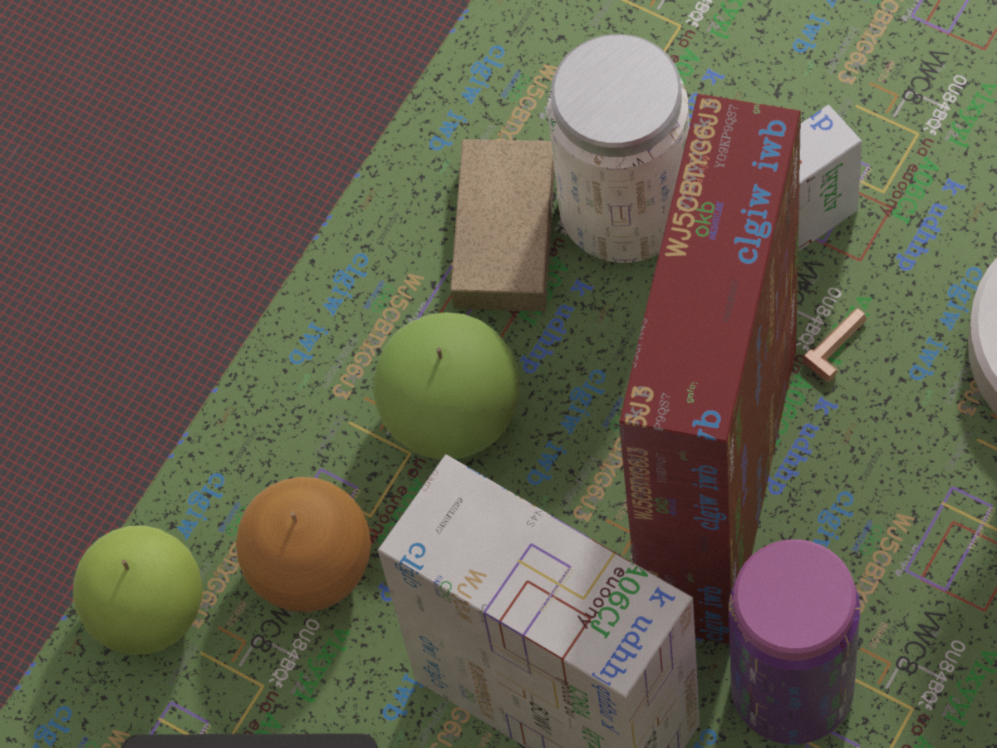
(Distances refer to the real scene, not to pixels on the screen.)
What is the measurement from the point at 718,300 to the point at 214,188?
1.475 meters

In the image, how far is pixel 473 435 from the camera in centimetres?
182.5

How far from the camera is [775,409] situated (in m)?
1.815

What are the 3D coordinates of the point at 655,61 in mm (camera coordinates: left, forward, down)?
(-88, 1813, -175)

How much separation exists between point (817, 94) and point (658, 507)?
15.83 inches

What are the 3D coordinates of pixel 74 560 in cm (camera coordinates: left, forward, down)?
(37.5, 286.3, 16.5)

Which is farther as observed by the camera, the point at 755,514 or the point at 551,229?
the point at 551,229

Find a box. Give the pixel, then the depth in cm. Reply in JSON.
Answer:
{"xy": [538, 622], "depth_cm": 161.8}

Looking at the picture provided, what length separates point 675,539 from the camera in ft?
5.542

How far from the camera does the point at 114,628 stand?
70.47 inches

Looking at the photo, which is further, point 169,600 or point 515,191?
point 515,191

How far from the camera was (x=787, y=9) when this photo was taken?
1.986 metres

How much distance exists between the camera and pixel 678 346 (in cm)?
158.2

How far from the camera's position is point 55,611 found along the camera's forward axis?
2844 millimetres

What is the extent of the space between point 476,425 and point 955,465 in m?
0.276

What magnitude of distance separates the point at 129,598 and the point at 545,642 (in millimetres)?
284

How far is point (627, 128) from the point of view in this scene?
5.892 feet

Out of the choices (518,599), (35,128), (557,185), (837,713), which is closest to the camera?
(518,599)
